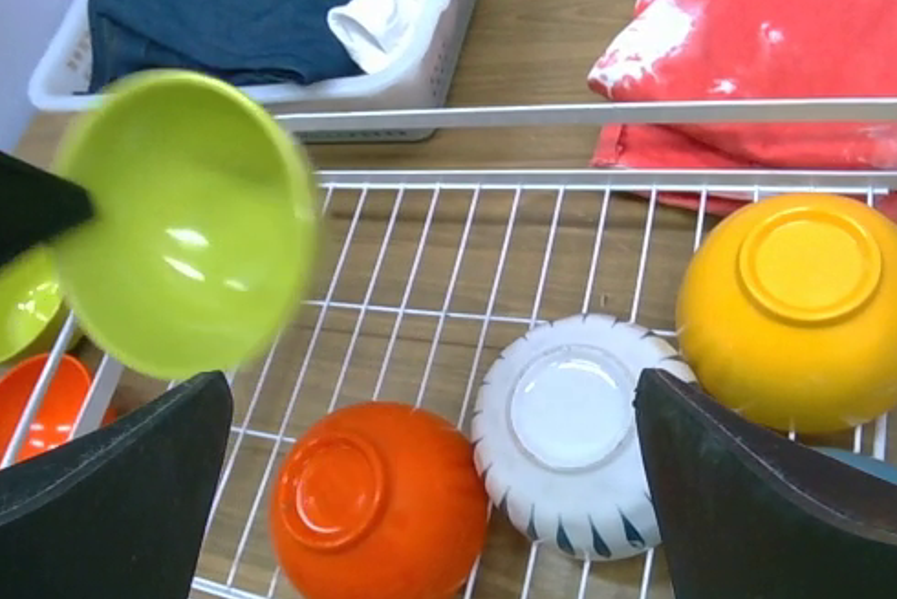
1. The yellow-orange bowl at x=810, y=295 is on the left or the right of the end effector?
right
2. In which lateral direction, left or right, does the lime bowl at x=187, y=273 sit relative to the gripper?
left
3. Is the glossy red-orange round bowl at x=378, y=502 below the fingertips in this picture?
Yes.
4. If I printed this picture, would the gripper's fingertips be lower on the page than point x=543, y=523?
No.
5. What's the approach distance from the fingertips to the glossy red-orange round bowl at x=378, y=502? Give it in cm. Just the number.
5.0
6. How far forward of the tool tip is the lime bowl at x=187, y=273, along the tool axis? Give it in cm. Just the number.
11.6
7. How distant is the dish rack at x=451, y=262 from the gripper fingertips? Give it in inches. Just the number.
12.9
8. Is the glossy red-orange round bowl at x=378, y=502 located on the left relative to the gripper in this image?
Yes.
